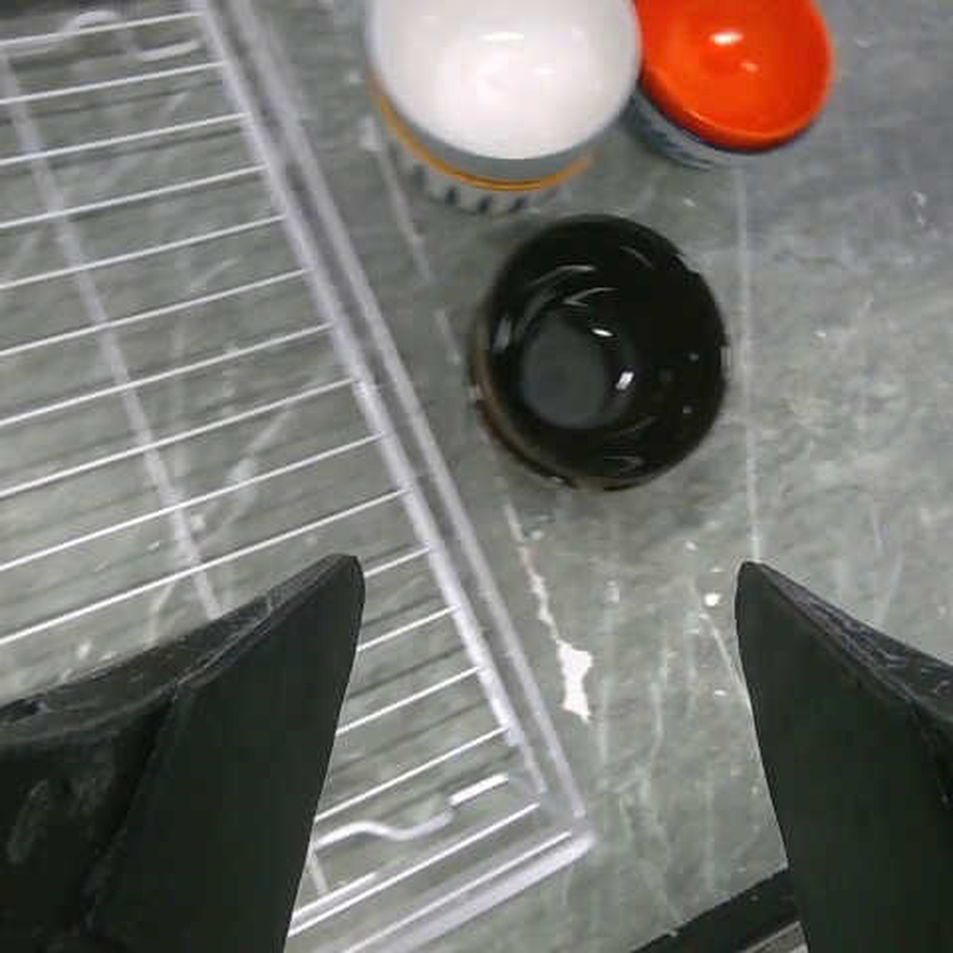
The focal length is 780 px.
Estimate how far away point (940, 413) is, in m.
0.461
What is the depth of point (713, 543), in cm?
40.5
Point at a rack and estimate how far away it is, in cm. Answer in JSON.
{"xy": [161, 427], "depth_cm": 34.6}
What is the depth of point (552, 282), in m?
0.348
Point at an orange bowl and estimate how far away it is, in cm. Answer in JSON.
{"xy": [735, 70], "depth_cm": 42.6}
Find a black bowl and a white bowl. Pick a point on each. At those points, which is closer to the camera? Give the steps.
Black bowl: pixel (598, 348), depth ≈ 37.7 cm
White bowl: pixel (497, 90), depth ≈ 33.9 cm
Comparison: 33.9 < 37.7
Answer: white bowl
